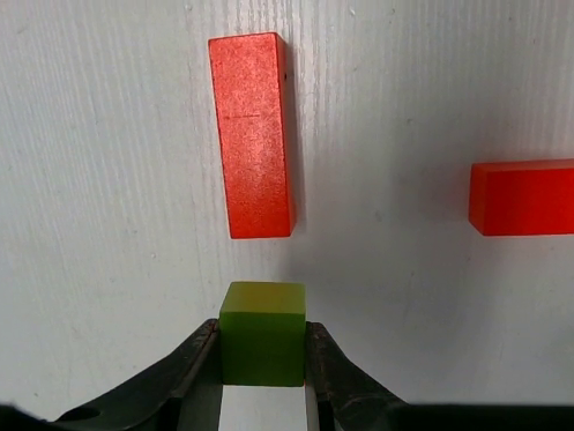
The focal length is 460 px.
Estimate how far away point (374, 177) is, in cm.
19.4
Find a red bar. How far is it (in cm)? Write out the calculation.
Position in the image: (247, 64)
Endpoints: (245, 36), (259, 237)
Apparent size = √((259 - 245)² + (237 - 36)²) = 201 px
True size ≈ 7.3 cm
Distance = focal length · true size / apparent size = 460 · 7.3 / 201 = 16.7 cm
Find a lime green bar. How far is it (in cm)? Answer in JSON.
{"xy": [262, 314], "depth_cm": 13.0}
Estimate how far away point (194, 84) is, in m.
0.191
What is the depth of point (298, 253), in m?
0.211
